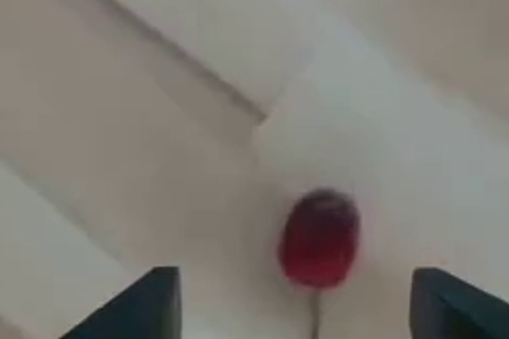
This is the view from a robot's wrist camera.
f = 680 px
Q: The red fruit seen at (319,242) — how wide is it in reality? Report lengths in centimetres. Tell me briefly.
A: Side to side, the width of the red fruit seen at (319,242) is about 1.8 centimetres.
